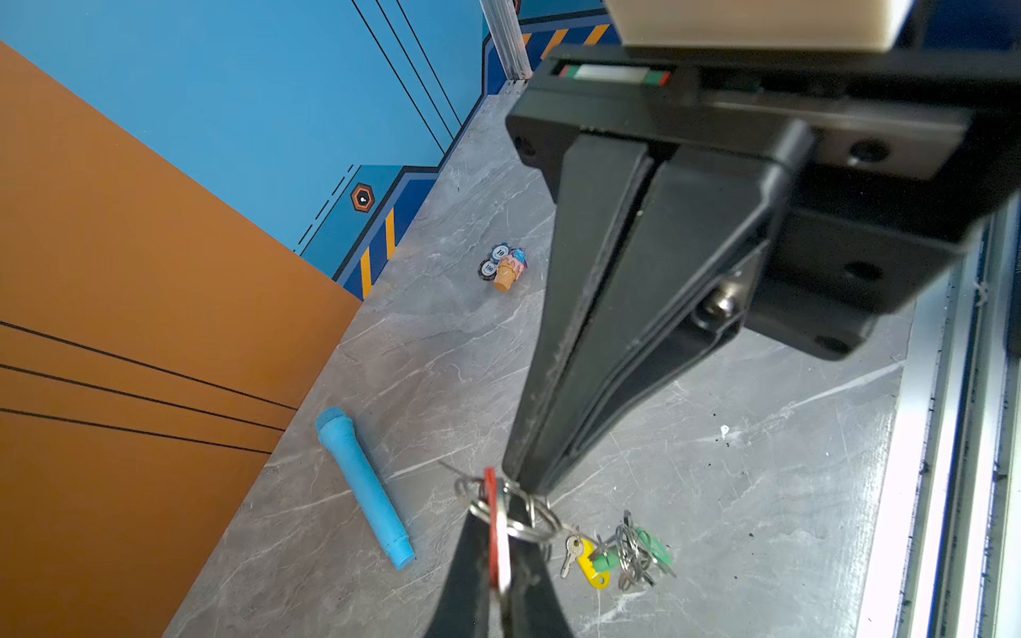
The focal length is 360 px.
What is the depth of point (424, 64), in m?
0.64
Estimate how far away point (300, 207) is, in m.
0.53
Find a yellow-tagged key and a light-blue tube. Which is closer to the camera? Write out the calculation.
Yellow-tagged key: at (601, 579), depth ~ 36.2 cm
Light-blue tube: at (335, 426), depth ~ 51.1 cm
Compare the depths: 36.2 < 51.1
Closer: yellow-tagged key
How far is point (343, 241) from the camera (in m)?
0.60
